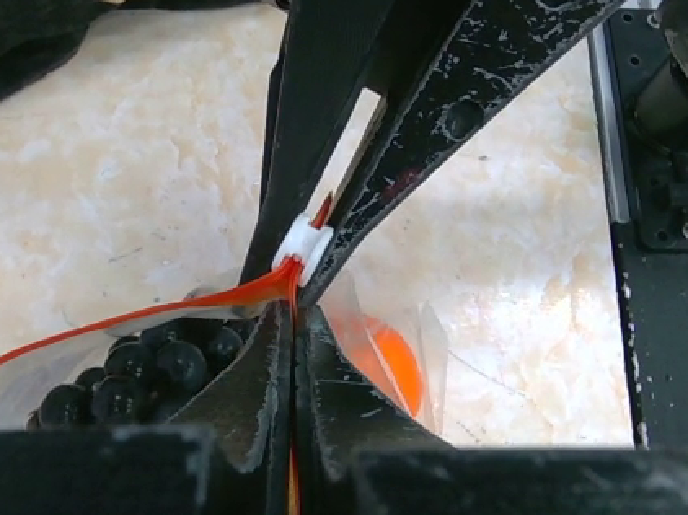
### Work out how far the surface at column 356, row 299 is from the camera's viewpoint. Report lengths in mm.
419 mm

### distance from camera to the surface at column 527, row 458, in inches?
1.4 in

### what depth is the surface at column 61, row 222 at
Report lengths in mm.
425 mm

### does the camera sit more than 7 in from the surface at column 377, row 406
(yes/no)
No

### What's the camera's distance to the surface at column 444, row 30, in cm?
12.2 cm

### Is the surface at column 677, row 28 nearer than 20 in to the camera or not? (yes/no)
Yes

